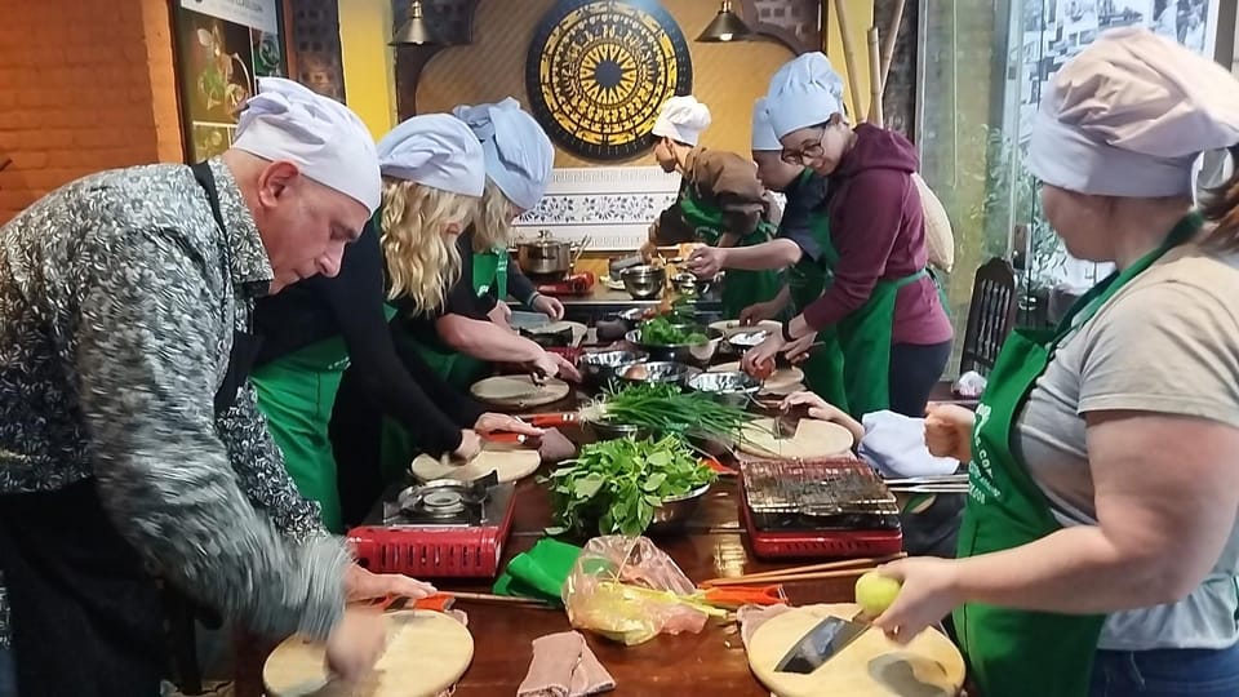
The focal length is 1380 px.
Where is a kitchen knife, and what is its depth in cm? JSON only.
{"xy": [821, 644], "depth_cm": 179.6}
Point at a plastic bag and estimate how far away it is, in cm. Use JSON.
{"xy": [630, 591], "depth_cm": 193.7}
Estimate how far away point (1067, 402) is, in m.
1.577
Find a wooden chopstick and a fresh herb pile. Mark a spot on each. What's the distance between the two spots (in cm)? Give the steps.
Wooden chopstick: pixel (805, 571), depth ≈ 203.6 cm
Fresh herb pile: pixel (622, 484), depth ≈ 217.9 cm
Offset across the image ≈ 29.3 cm
Depth offset = 217.9 − 203.6 = 14.3 cm
Straight-line distance = √(offset across the image² + depth offset²) = √(29.3² + 14.3²) = 32.6 cm
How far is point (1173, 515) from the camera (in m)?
1.461
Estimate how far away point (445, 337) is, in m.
3.044
